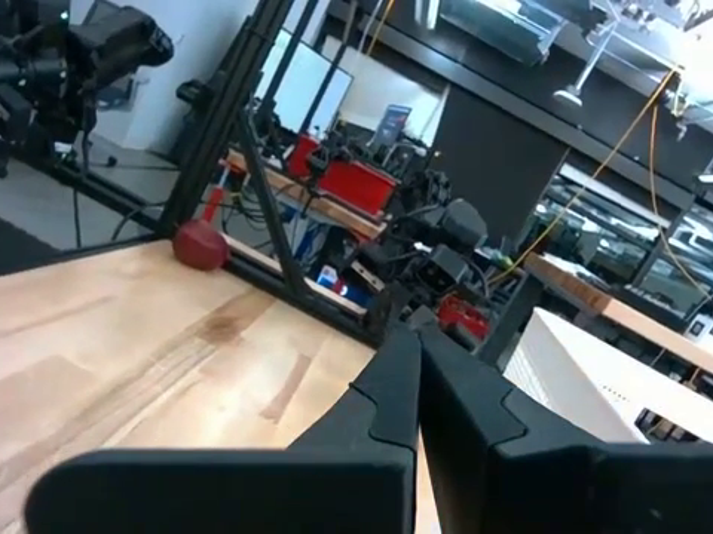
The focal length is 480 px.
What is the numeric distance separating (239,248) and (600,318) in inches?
39.35

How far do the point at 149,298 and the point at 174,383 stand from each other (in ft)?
0.486

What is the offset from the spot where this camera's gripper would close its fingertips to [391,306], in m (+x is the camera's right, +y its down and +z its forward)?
(0.026, 0.027, 0.456)

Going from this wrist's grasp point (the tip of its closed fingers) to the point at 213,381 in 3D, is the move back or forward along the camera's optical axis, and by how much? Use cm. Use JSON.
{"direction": "forward", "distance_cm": 34.3}

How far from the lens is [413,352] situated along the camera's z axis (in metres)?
0.089

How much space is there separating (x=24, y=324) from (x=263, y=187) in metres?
0.426

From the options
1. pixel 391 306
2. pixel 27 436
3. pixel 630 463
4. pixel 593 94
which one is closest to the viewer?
pixel 630 463

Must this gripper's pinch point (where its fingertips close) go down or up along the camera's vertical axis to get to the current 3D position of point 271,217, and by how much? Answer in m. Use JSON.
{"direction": "up", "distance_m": 0.098}

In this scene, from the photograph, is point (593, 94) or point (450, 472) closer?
point (450, 472)

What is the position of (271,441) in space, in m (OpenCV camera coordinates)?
(-0.073, 0.149, 0.415)

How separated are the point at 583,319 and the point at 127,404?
49.56 inches

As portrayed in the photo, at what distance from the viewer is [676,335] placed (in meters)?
1.212

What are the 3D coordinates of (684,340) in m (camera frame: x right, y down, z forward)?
(0.860, 0.193, 1.210)

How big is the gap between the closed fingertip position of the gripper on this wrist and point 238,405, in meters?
0.366

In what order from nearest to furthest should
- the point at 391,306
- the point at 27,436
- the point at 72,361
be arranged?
the point at 27,436 → the point at 72,361 → the point at 391,306

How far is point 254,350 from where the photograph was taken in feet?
1.790

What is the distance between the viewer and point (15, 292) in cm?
43.1

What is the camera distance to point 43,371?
1.191 ft

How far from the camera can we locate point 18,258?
486 millimetres

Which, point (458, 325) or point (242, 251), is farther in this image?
point (242, 251)

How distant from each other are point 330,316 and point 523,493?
0.692m

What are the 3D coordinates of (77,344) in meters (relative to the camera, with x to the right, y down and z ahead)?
(-0.230, 0.065, 0.409)

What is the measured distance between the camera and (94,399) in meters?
0.362

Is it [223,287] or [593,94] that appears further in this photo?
[593,94]

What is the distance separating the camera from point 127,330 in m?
0.464

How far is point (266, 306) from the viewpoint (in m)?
0.675

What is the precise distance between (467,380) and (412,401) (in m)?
0.011
